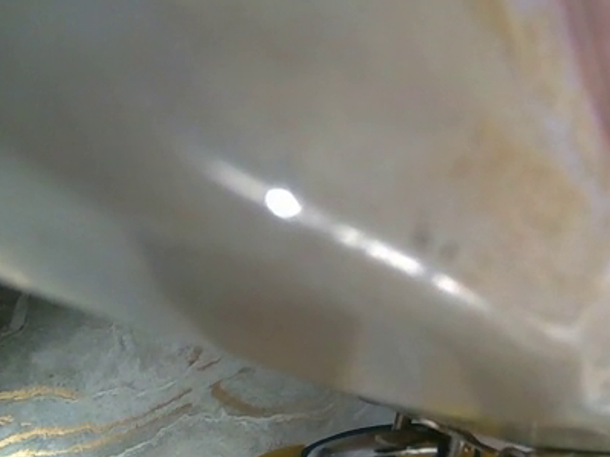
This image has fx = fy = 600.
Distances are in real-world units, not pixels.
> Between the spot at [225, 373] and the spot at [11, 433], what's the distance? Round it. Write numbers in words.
five centimetres
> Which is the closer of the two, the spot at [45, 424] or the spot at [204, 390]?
the spot at [45, 424]
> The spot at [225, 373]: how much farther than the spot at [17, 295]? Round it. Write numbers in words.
four centimetres
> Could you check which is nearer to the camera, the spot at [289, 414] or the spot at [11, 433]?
the spot at [11, 433]
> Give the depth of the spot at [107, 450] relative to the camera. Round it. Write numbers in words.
twelve centimetres
